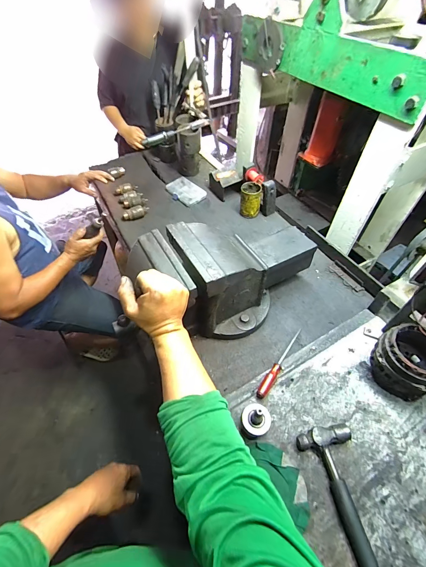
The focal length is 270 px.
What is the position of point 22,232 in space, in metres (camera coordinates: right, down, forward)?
(-0.636, -0.171, 0.902)

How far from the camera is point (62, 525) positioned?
1.413ft

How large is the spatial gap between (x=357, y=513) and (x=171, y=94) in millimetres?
1430

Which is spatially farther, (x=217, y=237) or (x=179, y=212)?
(x=179, y=212)

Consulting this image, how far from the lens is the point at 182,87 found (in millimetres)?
1121

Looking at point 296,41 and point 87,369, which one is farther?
point 87,369

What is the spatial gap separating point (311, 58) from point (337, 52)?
0.310ft

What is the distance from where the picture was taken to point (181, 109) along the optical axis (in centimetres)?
118.8

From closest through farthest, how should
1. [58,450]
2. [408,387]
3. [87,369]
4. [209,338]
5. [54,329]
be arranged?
[408,387]
[209,338]
[54,329]
[58,450]
[87,369]

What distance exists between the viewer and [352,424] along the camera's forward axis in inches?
22.74

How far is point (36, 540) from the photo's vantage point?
15.04 inches

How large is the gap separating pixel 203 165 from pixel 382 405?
1.15m

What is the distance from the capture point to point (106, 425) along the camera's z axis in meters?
1.39

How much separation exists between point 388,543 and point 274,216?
3.067 ft

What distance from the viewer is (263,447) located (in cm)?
55.1

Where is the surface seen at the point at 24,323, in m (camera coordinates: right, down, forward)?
(-0.708, 0.150, 1.013)

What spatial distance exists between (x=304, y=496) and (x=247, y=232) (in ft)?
2.54

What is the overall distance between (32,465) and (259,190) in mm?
1546

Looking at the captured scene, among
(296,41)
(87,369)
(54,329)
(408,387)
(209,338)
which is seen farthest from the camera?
(87,369)

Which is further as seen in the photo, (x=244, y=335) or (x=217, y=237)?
(x=244, y=335)

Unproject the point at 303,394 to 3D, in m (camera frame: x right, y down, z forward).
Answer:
(0.209, 0.257, 0.624)

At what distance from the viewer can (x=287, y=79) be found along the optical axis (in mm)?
1225

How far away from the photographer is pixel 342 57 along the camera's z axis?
0.74 meters
